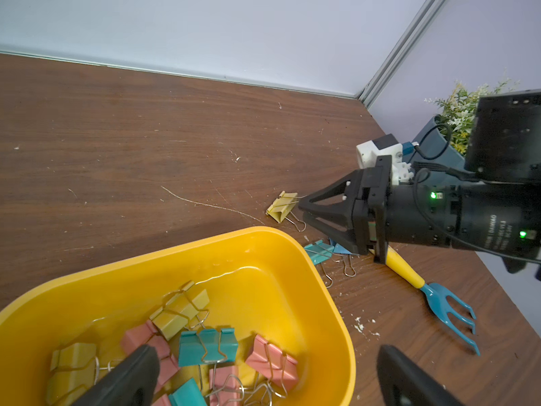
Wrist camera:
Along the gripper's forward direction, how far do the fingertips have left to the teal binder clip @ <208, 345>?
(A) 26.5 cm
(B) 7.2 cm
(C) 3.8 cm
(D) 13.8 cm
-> (B) 7.2 cm
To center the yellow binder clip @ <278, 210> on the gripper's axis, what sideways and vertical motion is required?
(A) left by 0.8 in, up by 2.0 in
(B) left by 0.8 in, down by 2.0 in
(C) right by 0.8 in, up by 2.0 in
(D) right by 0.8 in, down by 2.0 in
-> (D) right by 0.8 in, down by 2.0 in
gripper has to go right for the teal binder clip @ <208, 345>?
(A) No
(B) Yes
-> (A) No
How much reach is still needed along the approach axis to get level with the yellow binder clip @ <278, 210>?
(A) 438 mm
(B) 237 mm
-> (B) 237 mm
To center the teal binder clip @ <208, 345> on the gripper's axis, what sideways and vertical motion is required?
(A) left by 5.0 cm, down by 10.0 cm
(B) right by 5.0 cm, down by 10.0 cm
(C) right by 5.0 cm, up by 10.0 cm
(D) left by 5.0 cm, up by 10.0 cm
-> (A) left by 5.0 cm, down by 10.0 cm
